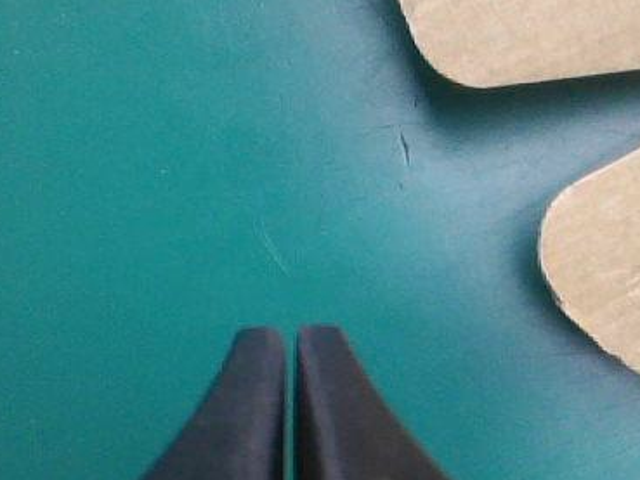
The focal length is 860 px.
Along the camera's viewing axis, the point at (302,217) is 28cm out.
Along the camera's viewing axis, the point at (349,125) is 28cm out.
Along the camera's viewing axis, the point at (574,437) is 26cm out.
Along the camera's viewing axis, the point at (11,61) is 30cm out.
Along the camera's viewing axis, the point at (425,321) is 27cm out.
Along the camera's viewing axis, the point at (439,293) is 27cm out.
